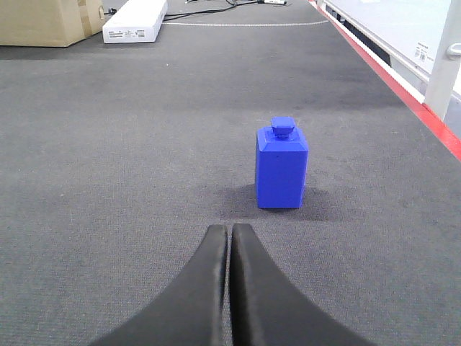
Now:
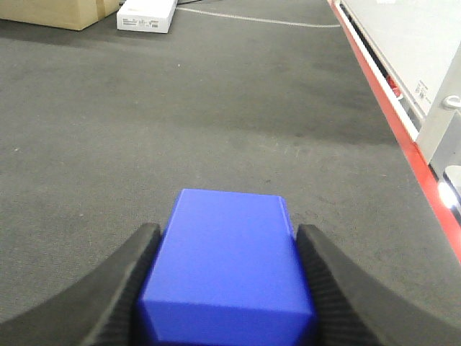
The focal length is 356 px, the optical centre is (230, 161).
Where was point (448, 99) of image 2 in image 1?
[452, 48]
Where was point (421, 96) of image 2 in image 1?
[422, 58]
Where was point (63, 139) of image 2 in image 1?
[44, 132]
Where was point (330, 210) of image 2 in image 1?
[342, 168]
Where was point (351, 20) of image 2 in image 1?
[338, 17]
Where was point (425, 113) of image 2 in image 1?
[429, 72]
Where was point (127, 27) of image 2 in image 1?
[113, 39]
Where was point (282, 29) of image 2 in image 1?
[269, 29]
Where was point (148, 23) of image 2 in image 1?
[134, 33]
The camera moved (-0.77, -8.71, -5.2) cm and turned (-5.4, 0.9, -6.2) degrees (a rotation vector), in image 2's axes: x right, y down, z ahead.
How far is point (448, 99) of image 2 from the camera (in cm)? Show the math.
Same point in image 1: (452, 48)
Lens distortion: small
Corrected for the turn = (452, 48) rotated by (5.4, -0.9, 6.2) degrees = (464, 37)
Parallax in y = 37 - 99 = -62 px
Pixels from centre = 37 - 161 = -124 px
Depth = (focal length * move down - pixels from centre * move ahead) / parallax = (356 * (-8.71) - (-124) * (-5.2)) / (-62) = (-3100.76 - 644.8) / (-62) = -3745.56 / (-62) = 60.4 cm
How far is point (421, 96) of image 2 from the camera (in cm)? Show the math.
Same point in image 1: (422, 58)
Lens distortion: small
Corrected for the turn = (422, 58) rotated by (5.4, -0.9, 6.2) degrees = (432, 43)
Parallax in y = 43 - 96 = -53 px
Pixels from centre = 43 - 161 = -118 px
Depth = (focal length * move down - pixels from centre * move ahead) / parallax = (356 * (-8.71) - (-118) * (-5.2)) / (-53) = (-3100.76 - 613.6) / (-53) = -3714.36 / (-53) = 70.1 cm
